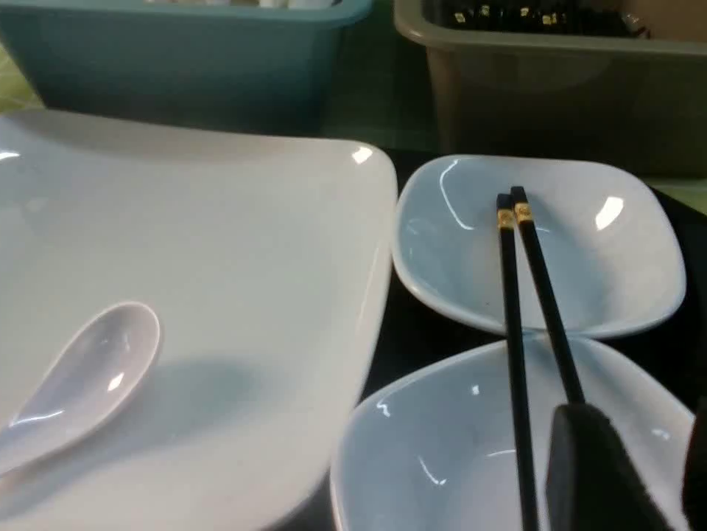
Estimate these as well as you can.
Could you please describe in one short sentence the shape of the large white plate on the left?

It looks squarish with rounded corners.

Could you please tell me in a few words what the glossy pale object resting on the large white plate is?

A spoon

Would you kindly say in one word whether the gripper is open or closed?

Open

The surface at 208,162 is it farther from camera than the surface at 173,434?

Yes

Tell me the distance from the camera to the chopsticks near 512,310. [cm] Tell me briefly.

Roughly 26.0cm from the viewpoint.

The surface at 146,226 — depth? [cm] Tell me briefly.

34.5cm, roughly.

